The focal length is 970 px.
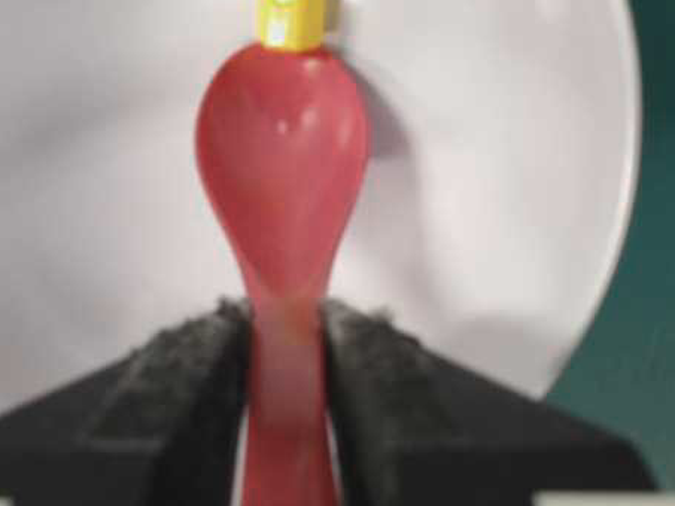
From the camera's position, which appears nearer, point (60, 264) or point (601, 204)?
point (601, 204)

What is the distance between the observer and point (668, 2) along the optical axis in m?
0.234

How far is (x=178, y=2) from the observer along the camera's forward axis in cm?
22.8

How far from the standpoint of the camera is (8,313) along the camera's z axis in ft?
0.683

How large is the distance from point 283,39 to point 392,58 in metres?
0.028

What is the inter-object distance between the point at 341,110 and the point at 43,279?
0.256 ft

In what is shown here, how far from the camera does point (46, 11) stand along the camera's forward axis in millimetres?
216

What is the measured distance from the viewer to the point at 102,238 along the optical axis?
0.229m

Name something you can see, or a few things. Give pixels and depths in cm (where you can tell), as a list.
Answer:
- white bowl (12,185): 21.7 cm
- pink-red spoon (280,170)

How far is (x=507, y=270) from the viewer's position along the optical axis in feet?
0.654

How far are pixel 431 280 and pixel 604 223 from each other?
53 mm

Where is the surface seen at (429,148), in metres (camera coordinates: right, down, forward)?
(0.021, -0.024, 0.222)

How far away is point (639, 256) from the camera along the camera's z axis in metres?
0.237

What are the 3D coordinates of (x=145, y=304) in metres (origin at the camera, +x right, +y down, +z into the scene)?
(-0.046, 0.012, 0.230)

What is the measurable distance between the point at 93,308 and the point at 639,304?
0.131m

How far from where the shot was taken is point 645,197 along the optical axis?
237 millimetres

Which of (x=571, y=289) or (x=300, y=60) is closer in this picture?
(x=571, y=289)
